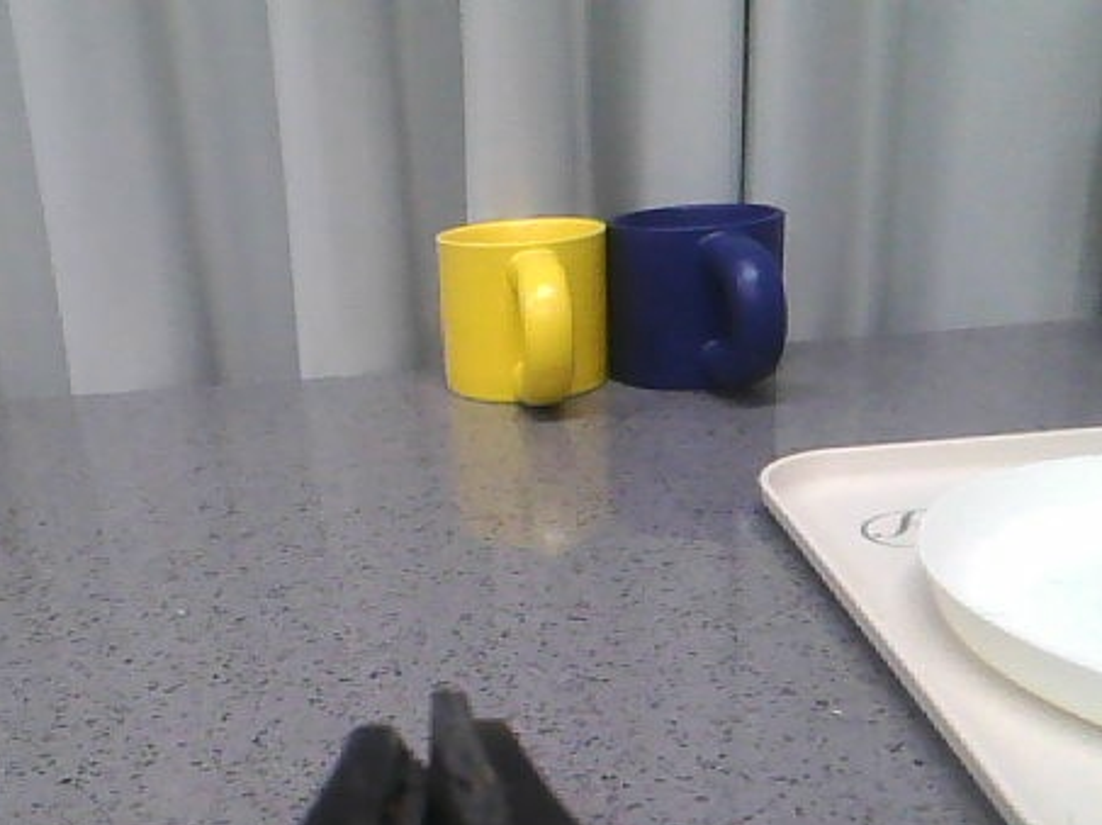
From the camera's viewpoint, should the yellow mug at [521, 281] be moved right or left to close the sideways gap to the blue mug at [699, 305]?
right
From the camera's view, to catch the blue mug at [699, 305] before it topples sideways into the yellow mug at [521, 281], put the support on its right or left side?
left
